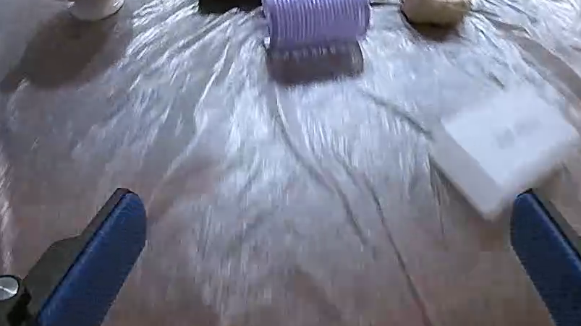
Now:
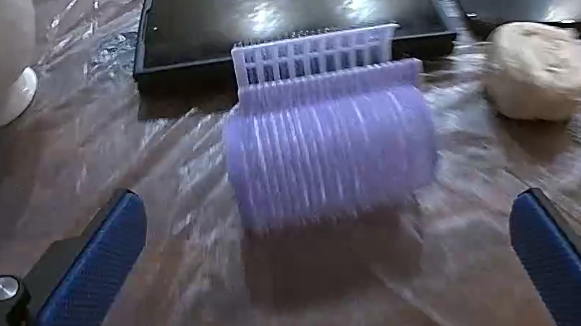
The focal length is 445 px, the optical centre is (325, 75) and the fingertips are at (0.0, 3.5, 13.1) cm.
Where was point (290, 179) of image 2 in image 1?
[292, 21]
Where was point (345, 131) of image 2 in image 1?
out of view
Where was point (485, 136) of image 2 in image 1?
[399, 28]
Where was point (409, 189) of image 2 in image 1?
[355, 35]
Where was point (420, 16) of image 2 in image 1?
out of view
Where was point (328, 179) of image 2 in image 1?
[313, 20]
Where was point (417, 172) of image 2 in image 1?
[359, 21]
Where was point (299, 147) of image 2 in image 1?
[298, 5]
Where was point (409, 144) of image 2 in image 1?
[355, 6]
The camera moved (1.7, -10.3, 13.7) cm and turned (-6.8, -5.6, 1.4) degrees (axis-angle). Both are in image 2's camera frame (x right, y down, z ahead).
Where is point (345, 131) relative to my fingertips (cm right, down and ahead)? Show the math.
Same point in image 1: out of view, so can't triangulate
Estimated depth: about 14.1 cm
Right of the camera = (x - centre x) * depth / focal length = (345 - 325) * 14.1 / 445 = 0.6 cm
Down from the camera = (y - centre y) * depth / focal length = (131 - 75) * 14.1 / 445 = 1.8 cm
Offset = (right, down, depth) - fingertips = (0.6, 1.8, 14.1) - (0.0, 3.5, 13.1) = (0.6, -1.7, 1.0) cm
Between the fingers? maybe
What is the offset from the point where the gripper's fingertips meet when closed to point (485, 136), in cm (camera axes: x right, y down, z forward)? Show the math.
Same point in image 1: (399, 28)
Lens distortion: small
With the camera's turn undone = (399, 28) rotated by (6.8, 5.6, -1.4) degrees = (445, -30)
Parallax in y = -30 - 136 = -166 px
Pixels from centre = -30 - 75 = -105 px
Depth = (focal length * move down - pixels from centre * move ahead) / parallax = (445 * (-10.3) - (-105) * 13.7) / (-166) = (-4583.5 - (-1438.5)) / (-166) = -3145 / (-166) = 18.9 cm
Right of the camera: about 7.2 cm
Down from the camera: about 2.8 cm
Offset = (right, down, depth) - fingertips = (7.2, 2.8, 18.9) - (0.0, 3.5, 13.1) = (7.2, -0.7, 5.8) cm
Between the fingers? no
